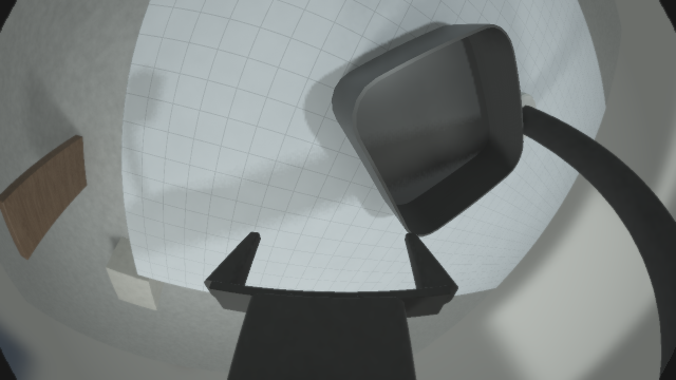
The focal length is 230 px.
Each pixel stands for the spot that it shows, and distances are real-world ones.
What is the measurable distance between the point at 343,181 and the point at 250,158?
0.386 feet

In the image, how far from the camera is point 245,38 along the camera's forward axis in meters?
0.178

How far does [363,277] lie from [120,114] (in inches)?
53.31

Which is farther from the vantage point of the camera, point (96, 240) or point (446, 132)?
point (96, 240)

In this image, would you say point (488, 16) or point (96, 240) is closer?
point (488, 16)

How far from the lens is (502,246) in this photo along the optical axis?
0.556m

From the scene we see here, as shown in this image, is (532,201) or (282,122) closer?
(282,122)

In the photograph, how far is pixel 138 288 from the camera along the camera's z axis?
1.018 m

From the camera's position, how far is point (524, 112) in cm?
27.5

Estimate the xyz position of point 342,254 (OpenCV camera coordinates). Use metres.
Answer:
(0.008, 0.106, 0.368)

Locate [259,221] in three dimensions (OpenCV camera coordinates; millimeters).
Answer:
(-104, 41, 292)

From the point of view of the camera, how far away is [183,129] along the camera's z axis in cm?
20.5

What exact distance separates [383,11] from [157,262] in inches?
18.39

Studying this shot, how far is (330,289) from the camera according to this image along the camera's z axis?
0.415 metres

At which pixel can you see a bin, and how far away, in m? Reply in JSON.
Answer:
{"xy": [435, 121], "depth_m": 0.277}

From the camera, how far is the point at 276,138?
9.53 inches

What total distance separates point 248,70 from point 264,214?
177mm

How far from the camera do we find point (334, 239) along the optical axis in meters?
0.344
